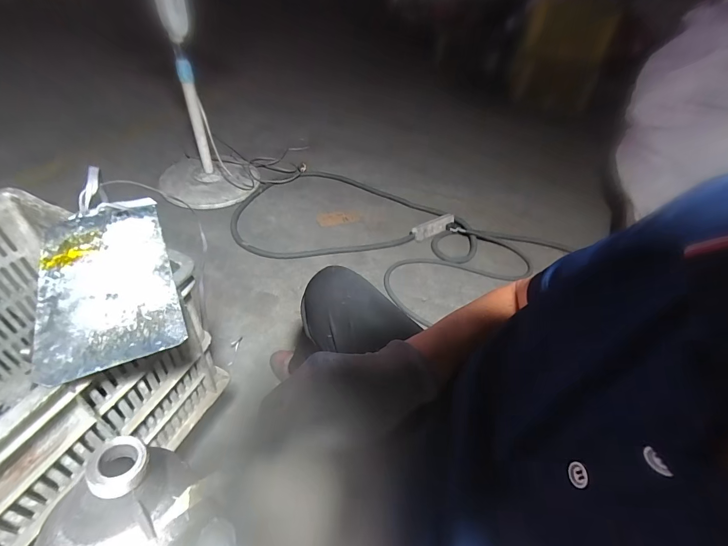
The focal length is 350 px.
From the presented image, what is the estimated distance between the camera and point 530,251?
1210 millimetres

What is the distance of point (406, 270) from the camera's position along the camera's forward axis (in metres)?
1.146

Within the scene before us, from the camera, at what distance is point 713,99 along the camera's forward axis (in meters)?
1.009

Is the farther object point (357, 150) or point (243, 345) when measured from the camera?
point (357, 150)

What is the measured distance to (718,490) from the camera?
4.93 inches

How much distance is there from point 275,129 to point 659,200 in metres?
1.477

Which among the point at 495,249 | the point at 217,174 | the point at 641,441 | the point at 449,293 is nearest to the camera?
the point at 641,441

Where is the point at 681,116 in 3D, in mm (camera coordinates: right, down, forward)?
(959, -474, 1062)

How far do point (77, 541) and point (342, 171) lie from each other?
4.838 ft

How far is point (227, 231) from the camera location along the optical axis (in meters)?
1.205

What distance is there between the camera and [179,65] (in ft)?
3.670

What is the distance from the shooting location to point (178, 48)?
114.2cm

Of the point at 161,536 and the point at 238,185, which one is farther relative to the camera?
the point at 238,185

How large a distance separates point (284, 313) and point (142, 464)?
83.4cm

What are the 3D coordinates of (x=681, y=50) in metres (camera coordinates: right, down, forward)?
(0.945, -0.661, 1.047)

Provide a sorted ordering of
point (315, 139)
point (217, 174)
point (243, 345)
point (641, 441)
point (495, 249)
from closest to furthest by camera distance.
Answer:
point (641, 441)
point (243, 345)
point (495, 249)
point (217, 174)
point (315, 139)

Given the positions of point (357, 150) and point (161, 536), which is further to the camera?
point (357, 150)

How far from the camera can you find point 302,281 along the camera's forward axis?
1.077 metres

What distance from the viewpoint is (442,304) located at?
105.6 centimetres

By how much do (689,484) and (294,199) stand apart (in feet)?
4.335

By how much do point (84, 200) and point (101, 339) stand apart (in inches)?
8.44

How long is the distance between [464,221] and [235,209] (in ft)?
2.688

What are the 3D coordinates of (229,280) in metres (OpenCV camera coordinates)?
(-0.410, 0.023, 1.070)
